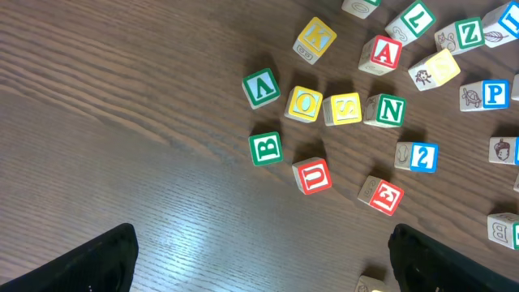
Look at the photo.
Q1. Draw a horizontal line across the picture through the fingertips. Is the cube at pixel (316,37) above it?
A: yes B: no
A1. A

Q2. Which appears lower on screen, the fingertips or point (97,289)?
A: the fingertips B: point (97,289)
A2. B

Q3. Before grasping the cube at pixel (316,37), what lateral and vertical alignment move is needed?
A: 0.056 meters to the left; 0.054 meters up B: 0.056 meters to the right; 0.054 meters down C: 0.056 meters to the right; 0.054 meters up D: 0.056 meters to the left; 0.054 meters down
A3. C

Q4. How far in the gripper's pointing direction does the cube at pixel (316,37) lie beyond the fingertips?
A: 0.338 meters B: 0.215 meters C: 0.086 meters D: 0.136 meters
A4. B

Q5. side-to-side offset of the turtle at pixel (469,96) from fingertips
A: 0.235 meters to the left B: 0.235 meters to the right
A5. B

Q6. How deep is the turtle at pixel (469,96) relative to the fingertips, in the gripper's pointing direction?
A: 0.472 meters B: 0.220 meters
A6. B

